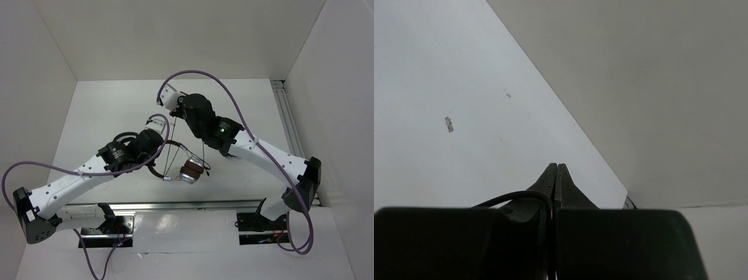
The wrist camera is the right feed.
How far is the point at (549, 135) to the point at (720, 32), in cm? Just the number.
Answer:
43.3
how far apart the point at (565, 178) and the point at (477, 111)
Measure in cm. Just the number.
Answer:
43.6
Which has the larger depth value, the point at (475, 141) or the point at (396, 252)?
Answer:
point at (475, 141)
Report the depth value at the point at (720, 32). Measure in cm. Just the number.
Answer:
41.7
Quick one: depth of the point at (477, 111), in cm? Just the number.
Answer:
49.7
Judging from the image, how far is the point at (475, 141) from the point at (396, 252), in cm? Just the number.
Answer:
47.6
